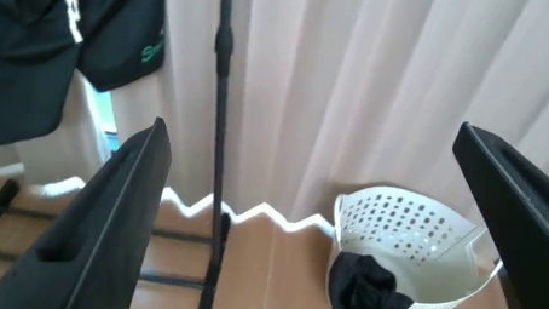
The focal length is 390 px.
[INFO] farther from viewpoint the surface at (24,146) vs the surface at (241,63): the surface at (24,146)
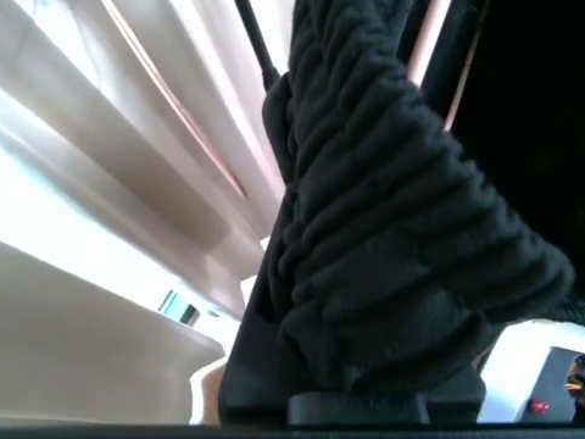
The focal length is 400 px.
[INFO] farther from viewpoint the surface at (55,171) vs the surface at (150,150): the surface at (150,150)
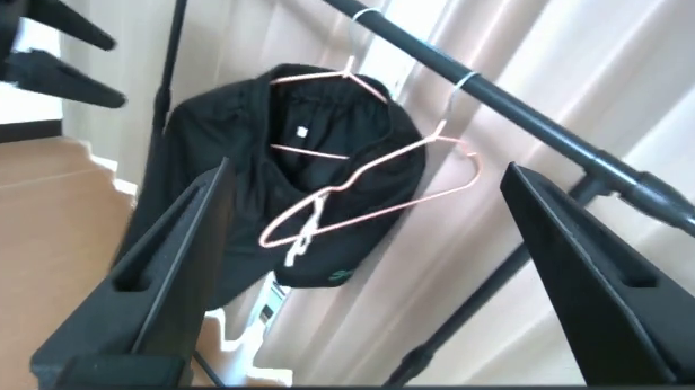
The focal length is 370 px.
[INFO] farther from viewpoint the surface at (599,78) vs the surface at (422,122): the surface at (422,122)
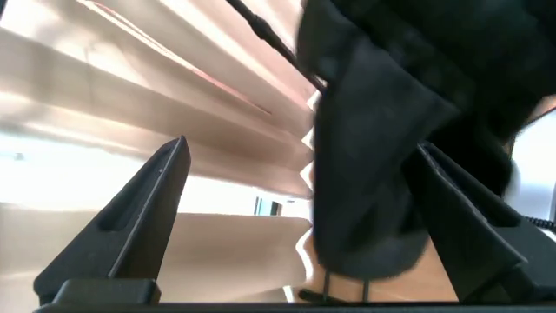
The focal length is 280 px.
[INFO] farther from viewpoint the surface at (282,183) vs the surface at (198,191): the surface at (282,183)
